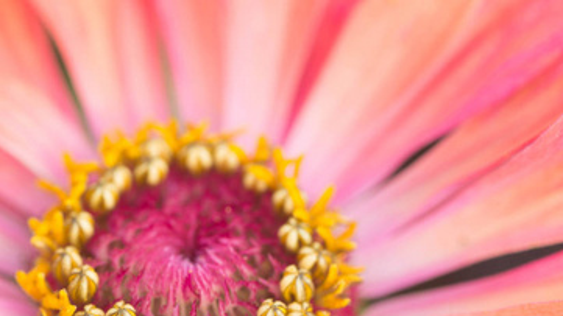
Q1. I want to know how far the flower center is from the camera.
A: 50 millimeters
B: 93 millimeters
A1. B

